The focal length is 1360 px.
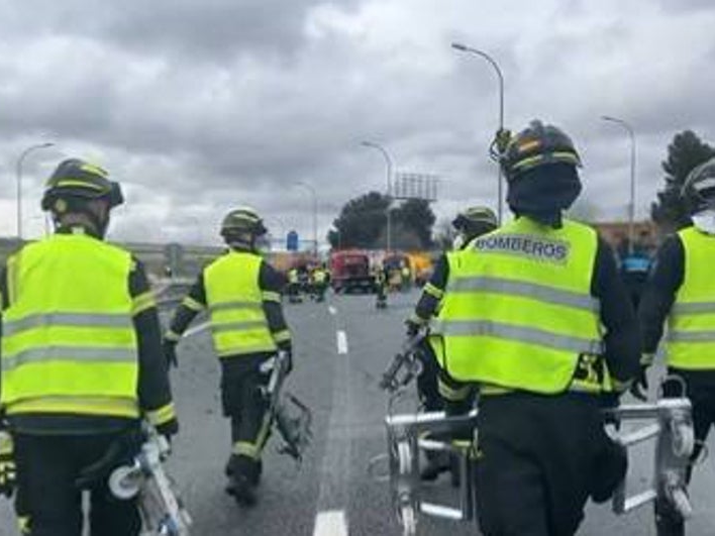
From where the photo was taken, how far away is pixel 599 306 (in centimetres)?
494

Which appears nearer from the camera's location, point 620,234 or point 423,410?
point 423,410

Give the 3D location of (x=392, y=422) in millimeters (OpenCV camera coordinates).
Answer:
(133, 591, 5207)

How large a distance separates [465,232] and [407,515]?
509cm

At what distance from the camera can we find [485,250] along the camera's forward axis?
499 centimetres

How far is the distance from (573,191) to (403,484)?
4.22 feet

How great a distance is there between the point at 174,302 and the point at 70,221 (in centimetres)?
2639

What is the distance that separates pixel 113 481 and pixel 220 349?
420 cm

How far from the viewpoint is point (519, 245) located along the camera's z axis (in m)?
4.95

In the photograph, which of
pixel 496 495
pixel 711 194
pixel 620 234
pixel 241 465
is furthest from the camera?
pixel 620 234

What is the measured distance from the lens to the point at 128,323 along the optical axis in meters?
5.35

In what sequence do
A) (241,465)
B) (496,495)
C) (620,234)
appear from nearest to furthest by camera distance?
(496,495), (241,465), (620,234)

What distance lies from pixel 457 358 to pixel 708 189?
2.32 m

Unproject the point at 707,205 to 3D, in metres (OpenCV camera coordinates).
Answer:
(1.72, -0.31, 6.67)

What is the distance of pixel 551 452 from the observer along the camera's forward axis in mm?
4751

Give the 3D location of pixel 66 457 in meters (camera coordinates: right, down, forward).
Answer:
(-1.13, 0.74, 5.28)

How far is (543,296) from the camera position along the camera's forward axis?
4876mm

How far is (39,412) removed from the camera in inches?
206

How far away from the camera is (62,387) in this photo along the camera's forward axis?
522 cm

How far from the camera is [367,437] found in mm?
12414

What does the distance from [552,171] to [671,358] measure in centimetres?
210

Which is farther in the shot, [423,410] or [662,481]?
[423,410]

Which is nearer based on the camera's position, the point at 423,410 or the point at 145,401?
the point at 145,401
